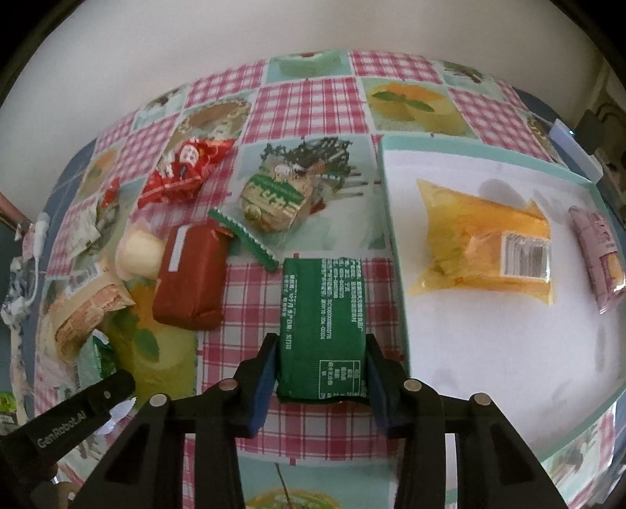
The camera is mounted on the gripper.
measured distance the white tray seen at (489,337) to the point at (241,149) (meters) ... 0.254
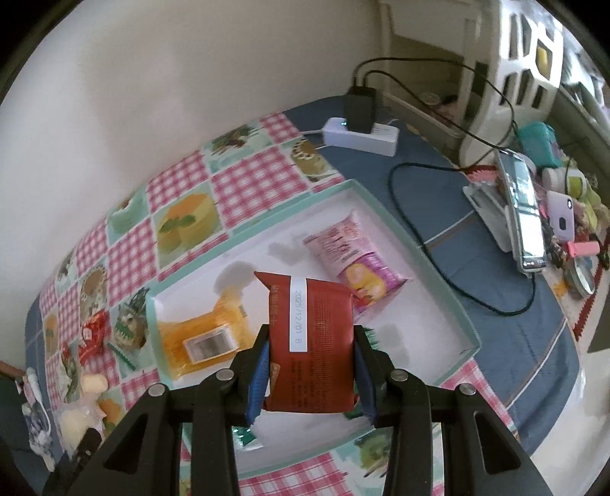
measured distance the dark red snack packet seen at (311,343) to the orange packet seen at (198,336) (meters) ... 0.139
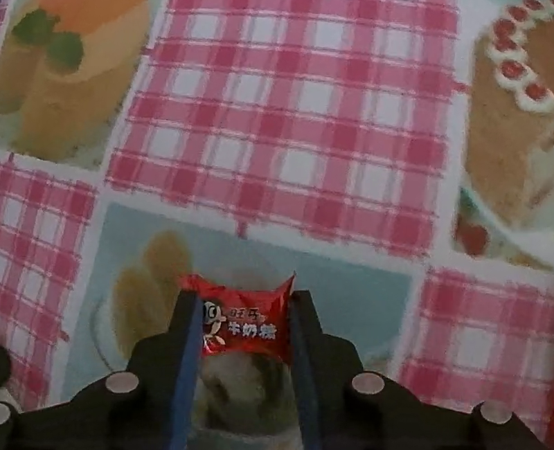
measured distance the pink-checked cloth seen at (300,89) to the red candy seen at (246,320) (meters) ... 0.083
